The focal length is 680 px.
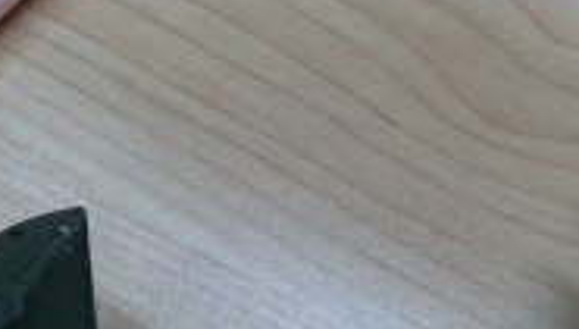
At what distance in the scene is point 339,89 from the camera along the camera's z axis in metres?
0.130

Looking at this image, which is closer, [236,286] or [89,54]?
[236,286]

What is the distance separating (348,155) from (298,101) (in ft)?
0.048

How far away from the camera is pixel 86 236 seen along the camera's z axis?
88mm

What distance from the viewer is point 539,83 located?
0.130 metres

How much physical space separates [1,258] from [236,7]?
0.265 feet

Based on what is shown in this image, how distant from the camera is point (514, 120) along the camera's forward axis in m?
0.125

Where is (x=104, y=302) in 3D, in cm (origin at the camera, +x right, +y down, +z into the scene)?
(-2.9, 2.2, 10.7)

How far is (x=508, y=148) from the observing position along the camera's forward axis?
12.2 centimetres

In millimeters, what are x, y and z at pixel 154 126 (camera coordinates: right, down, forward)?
(-25, -7, 125)

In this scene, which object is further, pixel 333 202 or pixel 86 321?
pixel 333 202

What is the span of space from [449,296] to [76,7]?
0.306 feet

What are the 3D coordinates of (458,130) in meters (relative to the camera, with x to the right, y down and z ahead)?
(0.031, -0.006, 0.124)

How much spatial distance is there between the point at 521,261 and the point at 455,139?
2.5 cm

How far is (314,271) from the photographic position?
11.0 centimetres

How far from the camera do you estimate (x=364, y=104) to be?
127mm

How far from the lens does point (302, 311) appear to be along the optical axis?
4.17 inches

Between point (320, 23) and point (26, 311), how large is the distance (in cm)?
8.8

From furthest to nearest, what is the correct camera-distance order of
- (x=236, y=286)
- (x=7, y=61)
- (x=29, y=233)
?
(x=7, y=61) > (x=236, y=286) > (x=29, y=233)

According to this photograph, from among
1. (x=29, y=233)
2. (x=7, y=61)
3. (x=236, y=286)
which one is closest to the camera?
(x=29, y=233)

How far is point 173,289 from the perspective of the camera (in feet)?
0.355

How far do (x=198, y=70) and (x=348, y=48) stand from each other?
0.097ft
